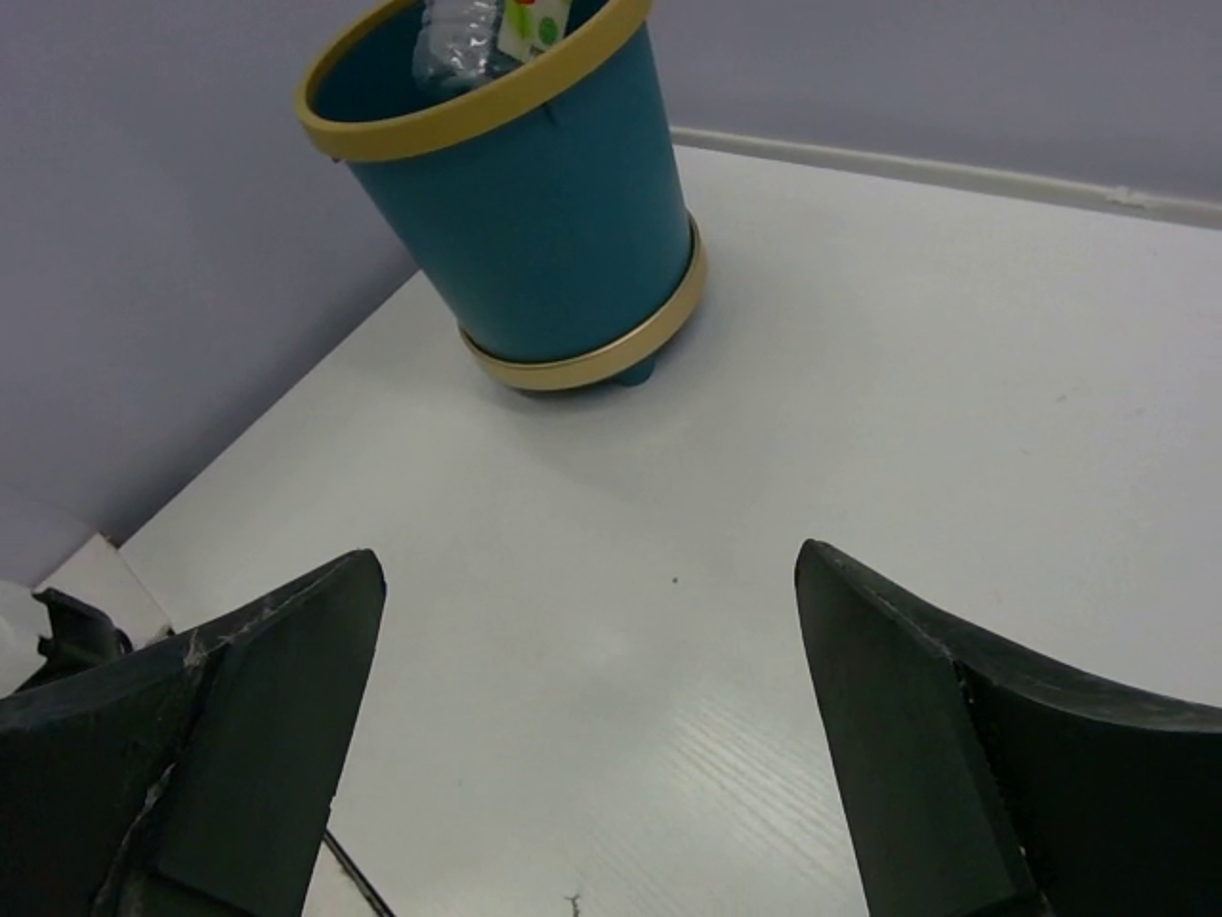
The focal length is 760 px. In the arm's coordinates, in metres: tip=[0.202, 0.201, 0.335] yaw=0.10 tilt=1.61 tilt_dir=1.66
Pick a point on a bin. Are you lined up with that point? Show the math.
Bin: at (527, 190)
Going straight down, the gripper lands at: (799, 905)
Gap right in the image: about -0.078 m
Gap up in the image: about 0.347 m
Image right, in the arm's axes = (cos(yaw), sin(yaw)) = (cos(0.10), sin(0.10)) = (0.995, 0.100)
Image up, in the arm's axes = (-sin(yaw), cos(yaw)) = (-0.100, 0.995)
Move = gap right * image right + gap up * image up = -0.078 * (0.995, 0.100) + 0.347 * (-0.100, 0.995) = (-0.112, 0.337) m
Goal = tip + move = (0.202, 0.201) + (-0.112, 0.337) = (0.090, 0.538) m
Length of the move = sqrt((-0.112)^2 + 0.337^2) = 0.355 m
Lined up (within 0.02 m)? 0.355 >= 0.02, so no
